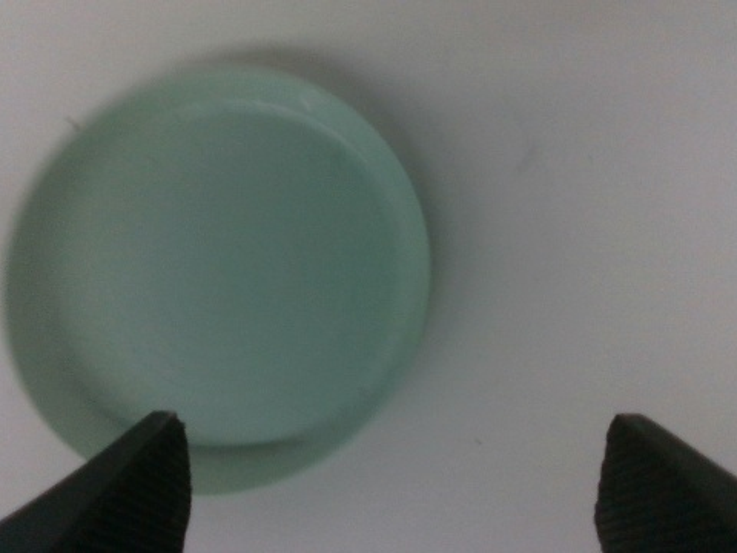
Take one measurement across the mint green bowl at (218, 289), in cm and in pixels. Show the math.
True size ≈ 19.0 cm
Edges: (22, 213), (419, 338)
Apparent size = √((419 - 22)² + (338 - 213)²) = 416 px
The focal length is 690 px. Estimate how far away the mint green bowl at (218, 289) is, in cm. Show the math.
Distance from the camera = focal length × true size / apparent size = 690 × 19.0 / 416 = 31.5 cm
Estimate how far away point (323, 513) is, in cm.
29.0
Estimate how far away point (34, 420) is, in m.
0.314
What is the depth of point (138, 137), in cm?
32.5
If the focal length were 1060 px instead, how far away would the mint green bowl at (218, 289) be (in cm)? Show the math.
Distance from the camera = focal length × true size / apparent size = 1060 × 19.0 / 416 = 48.4 cm
